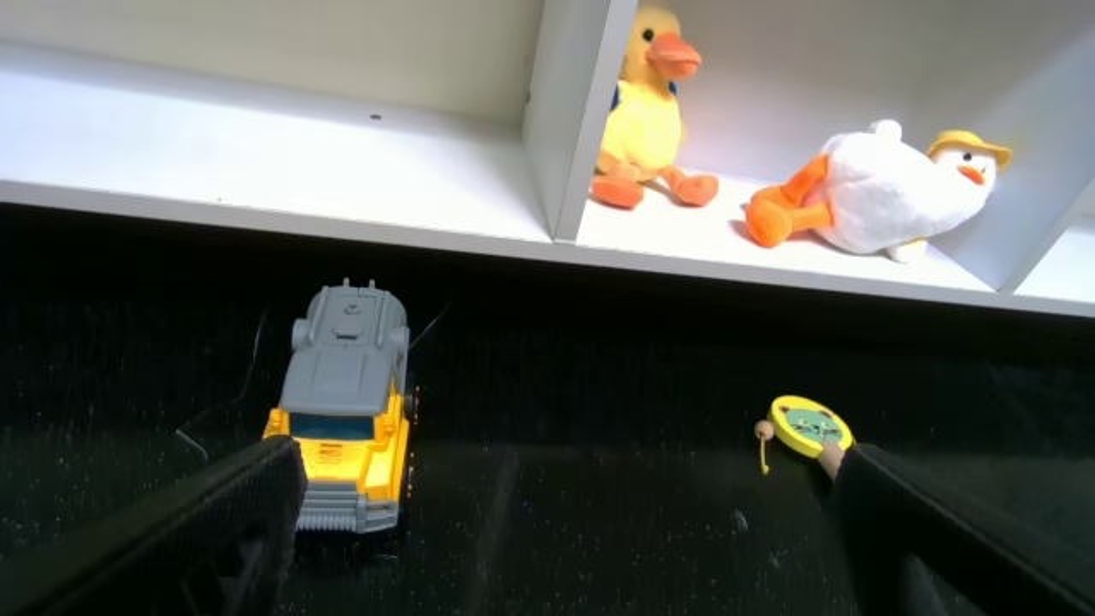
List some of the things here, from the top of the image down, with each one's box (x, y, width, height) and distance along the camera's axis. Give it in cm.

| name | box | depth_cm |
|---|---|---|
| yellow duck plush toy | [592, 7, 127, 202] | 35.7 |
| white shelf | [0, 46, 551, 206] | 29.5 |
| white duck plush toy | [746, 120, 265, 142] | 33.9 |
| white shelf | [1016, 216, 79, 87] | 46.2 |
| yellow gray toy truck | [263, 279, 151, 255] | 21.3 |
| yellow rattle drum toy | [755, 395, 99, 79] | 34.2 |

